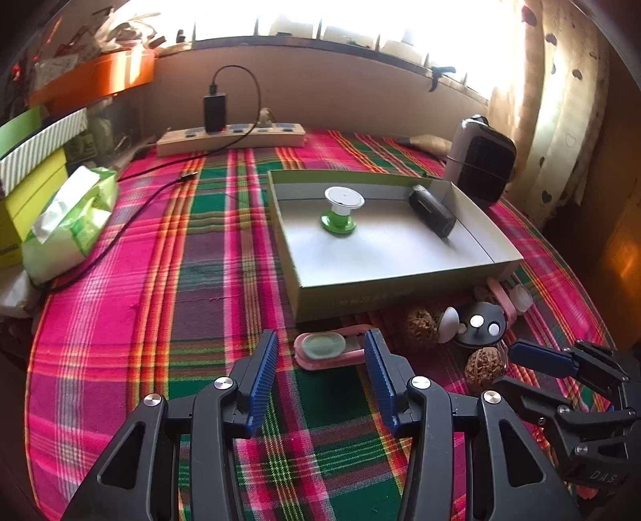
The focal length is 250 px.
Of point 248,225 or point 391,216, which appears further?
point 391,216

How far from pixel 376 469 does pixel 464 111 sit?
79.2 cm

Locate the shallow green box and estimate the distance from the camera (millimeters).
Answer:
(361, 299), 151 millimeters

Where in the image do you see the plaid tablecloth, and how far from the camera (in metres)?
[160,321], 0.137 metres

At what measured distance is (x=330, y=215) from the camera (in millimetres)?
219

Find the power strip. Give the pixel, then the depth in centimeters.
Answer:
(229, 136), 33.0 centimeters

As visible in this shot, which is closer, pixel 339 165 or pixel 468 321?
pixel 468 321

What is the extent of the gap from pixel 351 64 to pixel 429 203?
424mm

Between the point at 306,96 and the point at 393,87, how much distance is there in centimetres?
21.4

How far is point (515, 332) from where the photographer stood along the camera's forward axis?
173 millimetres

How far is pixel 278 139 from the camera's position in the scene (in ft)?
1.17

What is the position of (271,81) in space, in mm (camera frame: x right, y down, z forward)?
(-107, -413, 410)

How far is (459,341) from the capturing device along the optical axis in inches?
5.97

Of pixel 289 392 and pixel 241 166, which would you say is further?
pixel 241 166

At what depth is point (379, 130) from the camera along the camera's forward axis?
1.755ft

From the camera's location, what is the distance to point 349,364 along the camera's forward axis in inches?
5.18

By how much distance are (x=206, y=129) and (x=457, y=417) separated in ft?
1.49

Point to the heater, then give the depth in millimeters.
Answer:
(481, 160), 284 millimeters

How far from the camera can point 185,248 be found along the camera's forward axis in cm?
18.4

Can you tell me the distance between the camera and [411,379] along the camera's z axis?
0.08m

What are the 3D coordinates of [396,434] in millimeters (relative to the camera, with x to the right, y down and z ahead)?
(24, 52, 64)
